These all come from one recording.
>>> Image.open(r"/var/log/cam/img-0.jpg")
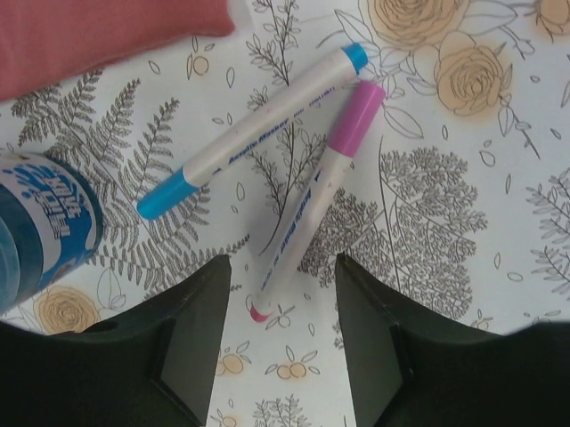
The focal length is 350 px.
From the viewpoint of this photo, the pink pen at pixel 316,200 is 15.9 cm away.
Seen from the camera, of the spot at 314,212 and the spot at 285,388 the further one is the spot at 285,388.
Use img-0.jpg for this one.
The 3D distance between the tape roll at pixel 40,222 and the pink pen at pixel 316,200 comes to 11.5 cm.
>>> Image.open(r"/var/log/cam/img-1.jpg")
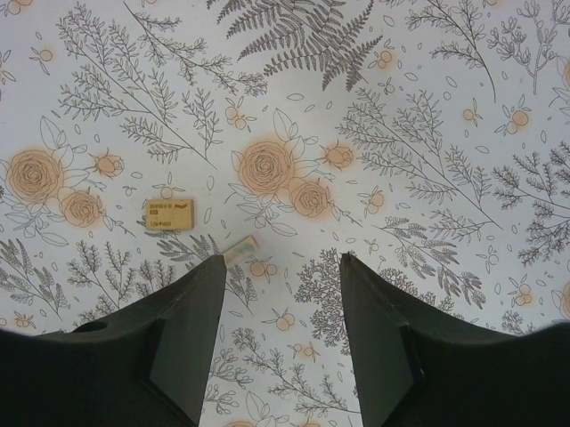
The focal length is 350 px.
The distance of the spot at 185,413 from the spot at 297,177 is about 19.7 cm.
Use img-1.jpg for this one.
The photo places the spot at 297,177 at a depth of 26.7 cm.
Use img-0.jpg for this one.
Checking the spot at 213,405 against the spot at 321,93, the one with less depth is the spot at 321,93.
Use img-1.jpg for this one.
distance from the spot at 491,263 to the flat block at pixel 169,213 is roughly 25.3 cm
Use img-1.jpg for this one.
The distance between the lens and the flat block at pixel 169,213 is 25.1 cm.
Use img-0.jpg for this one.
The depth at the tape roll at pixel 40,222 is 14.0 cm.
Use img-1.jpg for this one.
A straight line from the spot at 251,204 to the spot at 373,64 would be 14.2 cm long.
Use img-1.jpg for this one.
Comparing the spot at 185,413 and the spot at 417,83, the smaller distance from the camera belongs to the spot at 185,413.
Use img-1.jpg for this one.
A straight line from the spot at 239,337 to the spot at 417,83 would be 24.0 cm long.
